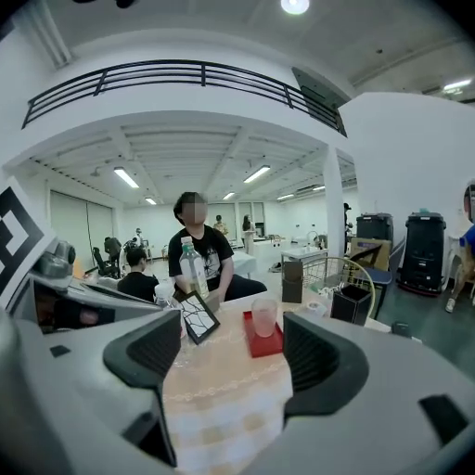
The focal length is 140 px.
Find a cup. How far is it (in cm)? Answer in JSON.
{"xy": [263, 309], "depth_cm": 38.4}
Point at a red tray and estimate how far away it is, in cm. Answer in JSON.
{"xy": [272, 345], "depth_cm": 32.3}
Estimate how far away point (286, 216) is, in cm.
510.0
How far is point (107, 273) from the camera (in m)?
3.072
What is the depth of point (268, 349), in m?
0.312
